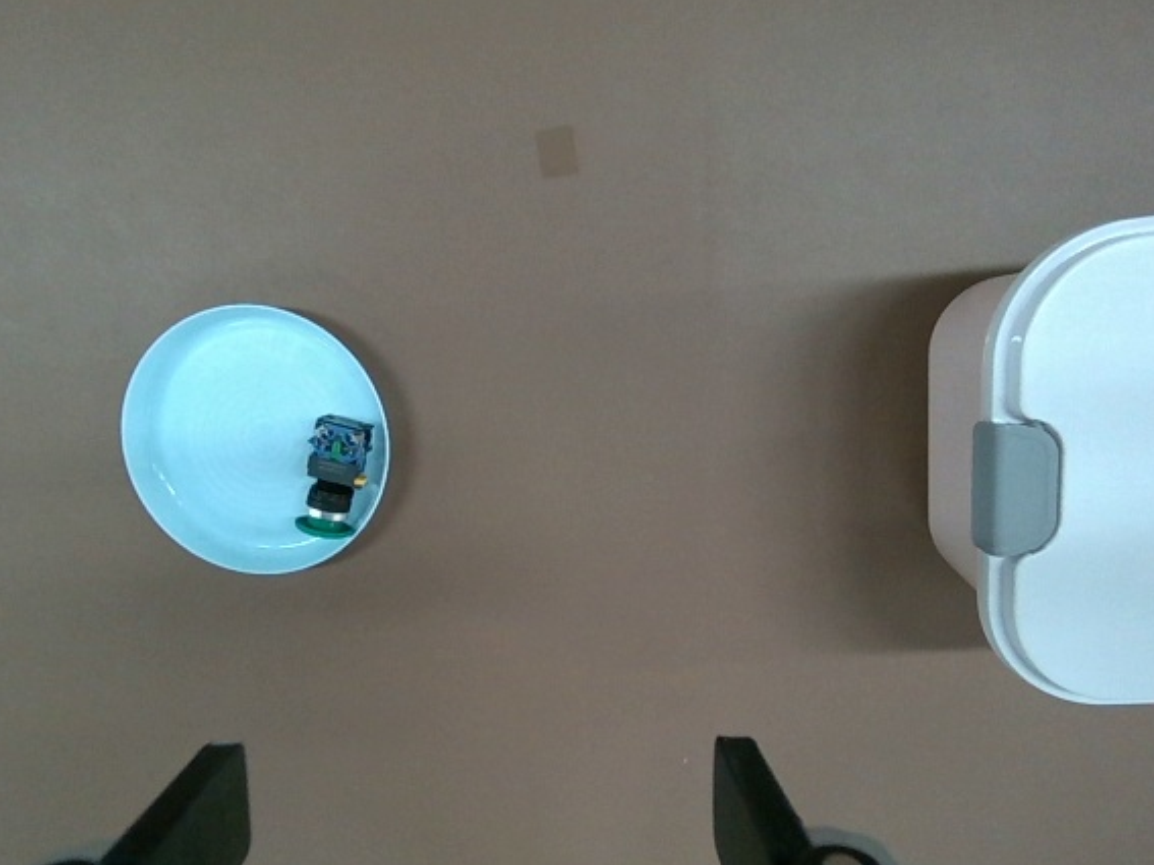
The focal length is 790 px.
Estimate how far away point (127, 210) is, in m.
0.52
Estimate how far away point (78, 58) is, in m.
0.51
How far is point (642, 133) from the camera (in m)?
0.49
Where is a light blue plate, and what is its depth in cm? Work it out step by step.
Location: (233, 385)
Edge pixels: (256, 306), (256, 572)
Size in pixels = 572 - 306 = 266 px
True size ≈ 18.4 cm
Distance from the camera = focal length * true size / size in pixels = 790 * 18.4 / 266 = 54.6 cm
